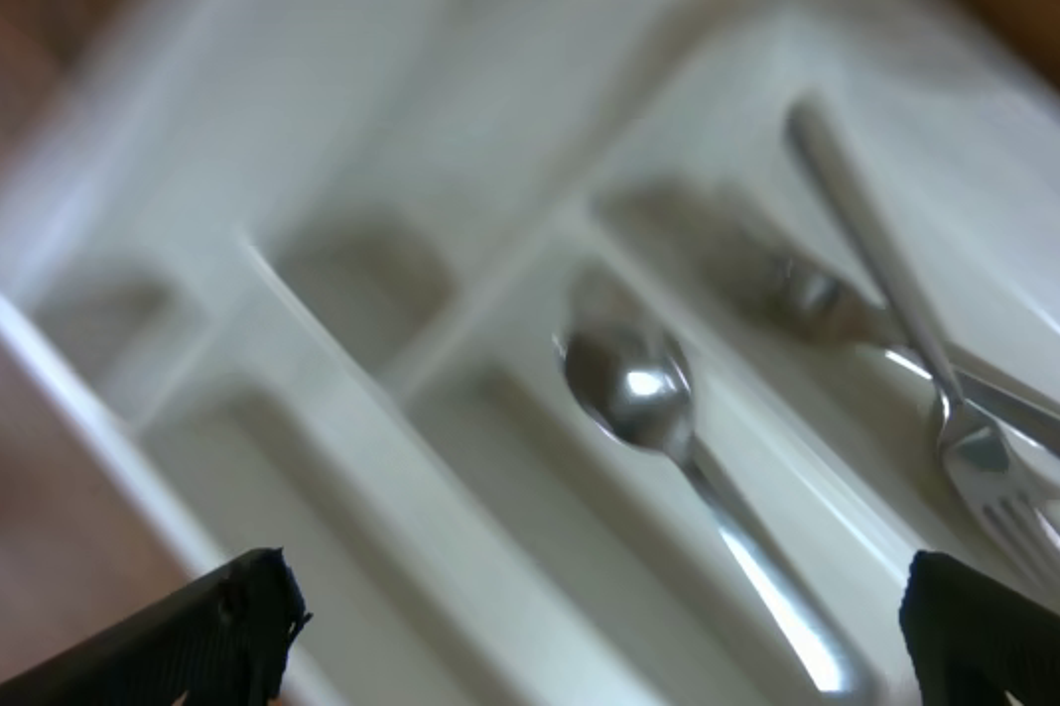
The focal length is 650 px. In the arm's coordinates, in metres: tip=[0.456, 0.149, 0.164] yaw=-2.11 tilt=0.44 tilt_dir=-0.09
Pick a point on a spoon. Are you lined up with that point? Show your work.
Spoon: at (628, 379)
Going straight down, the gripper lands at: (675, 427)
Error right in the picture: about -0.017 m
Error up in the picture: about 0.018 m
Picture right, in the arm's axes = (cos(yaw), sin(yaw)) = (cos(-2.11), sin(-2.11)) = (-0.513, -0.858)
Picture up, in the arm's axes = (-sin(yaw), cos(yaw)) = (0.858, -0.513)
Move = error right * picture right + error up * picture up = -0.017 * (-0.513, -0.858) + 0.018 * (0.858, -0.513) = (0.024, 0.005) m
Target = tip + move = (0.456, 0.149) + (0.024, 0.005) = (0.480, 0.154) m
Length of the move = sqrt(0.024^2 + 0.005^2) = 0.025 m
Lined up (within 0.02 m)? 0.025 >= 0.02, so no
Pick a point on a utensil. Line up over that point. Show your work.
Utensil: at (985, 469)
Going straight down, the gripper lands at: (675, 427)
Error right in the picture: about 0.108 m
Error up in the picture: about -0.011 m
Picture right, in the arm's axes = (cos(yaw), sin(yaw)) = (cos(-2.11), sin(-2.11)) = (-0.513, -0.858)
Picture up, in the arm's axes = (-sin(yaw), cos(yaw)) = (0.858, -0.513)
Move = error right * picture right + error up * picture up = 0.108 * (-0.513, -0.858) + (-0.011) * (0.858, -0.513) = (-0.065, -0.087) m
Target = tip + move = (0.456, 0.149) + (-0.065, -0.087) = (0.391, 0.062) m
Length of the move = sqrt((-0.065)^2 + (-0.087)^2) = 0.109 m
Lined up before the move (within 0.02 m)? 0.109 >= 0.02, so no
